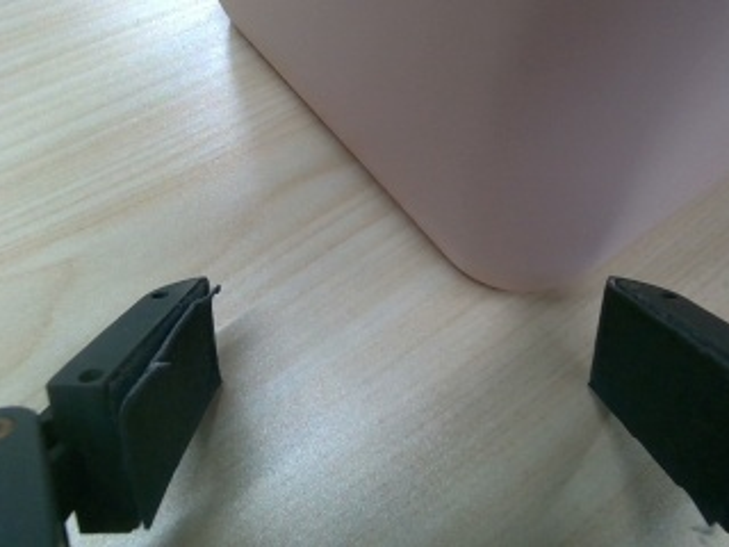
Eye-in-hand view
1. Where along the depth axis is pixel column 206, row 283, counting from the camera? Use mm. No need to be exact.
90 millimeters
2. Find the depth of pixel column 108, row 381. Use mm. No need to be exact.
60 millimeters
3. What distance separates pixel column 474, row 470 from the camera? Use mm. No need to be exact.
94 millimeters
